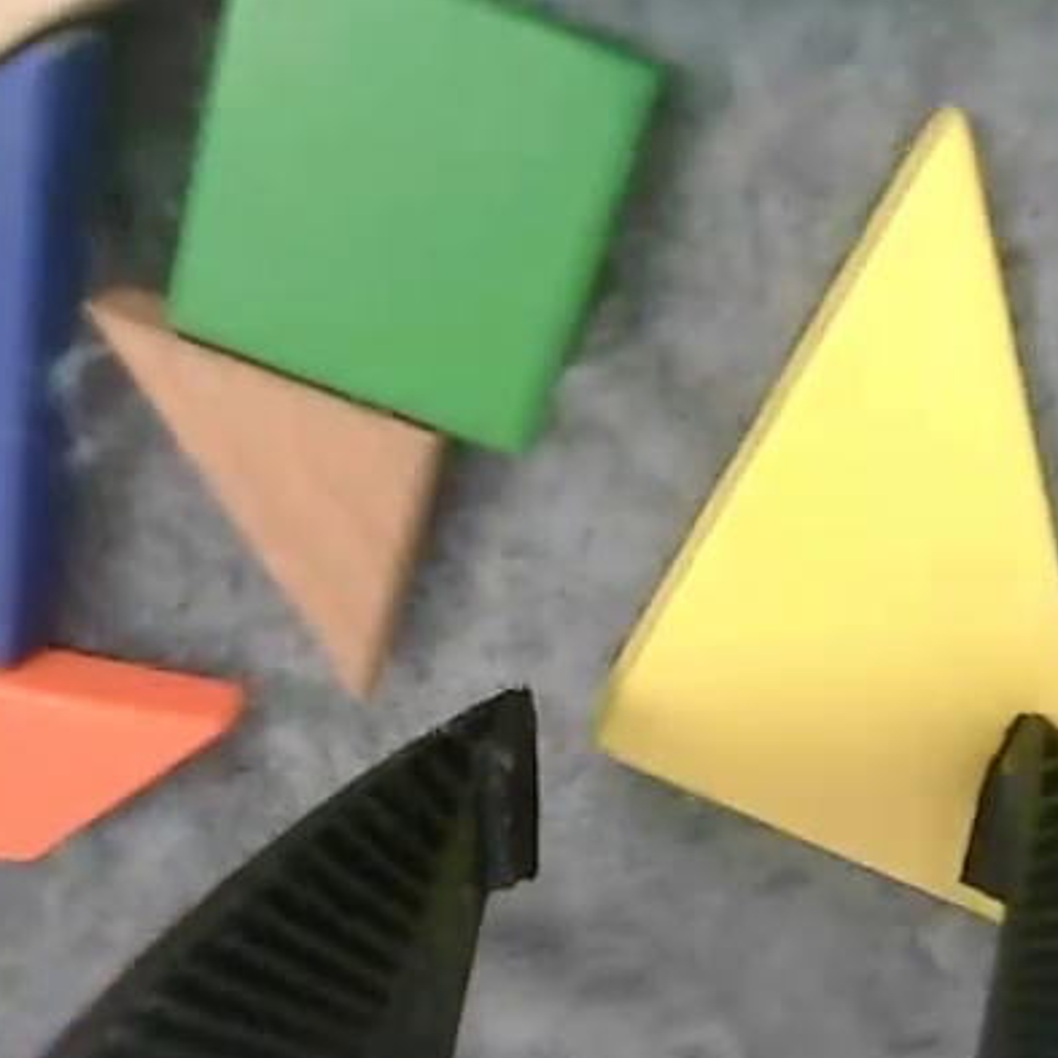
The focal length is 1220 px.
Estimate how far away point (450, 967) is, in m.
0.102
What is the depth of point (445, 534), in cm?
13.4
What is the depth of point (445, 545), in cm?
13.4
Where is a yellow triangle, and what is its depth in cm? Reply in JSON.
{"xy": [878, 542], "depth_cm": 12.7}
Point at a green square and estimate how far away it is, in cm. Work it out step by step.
Location: (407, 176)
Edge pixels: (200, 120), (604, 263)
Size in the image = √((604 - 200)² + (263 - 120)²) = 429 px
Physical size ≈ 3.7 cm
Distance = focal length · physical size / size in the image = 1220 · 3.7 / 429 = 10.5 cm
